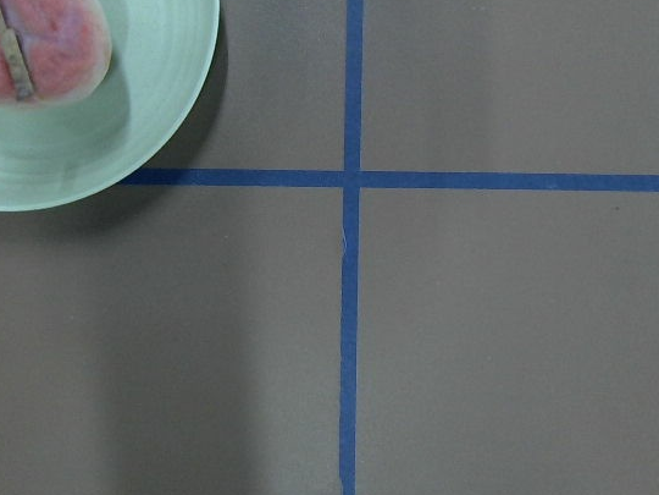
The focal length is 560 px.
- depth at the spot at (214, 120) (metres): 0.342
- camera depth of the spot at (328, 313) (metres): 0.348
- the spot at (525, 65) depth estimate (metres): 0.346
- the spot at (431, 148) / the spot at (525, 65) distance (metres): 0.078
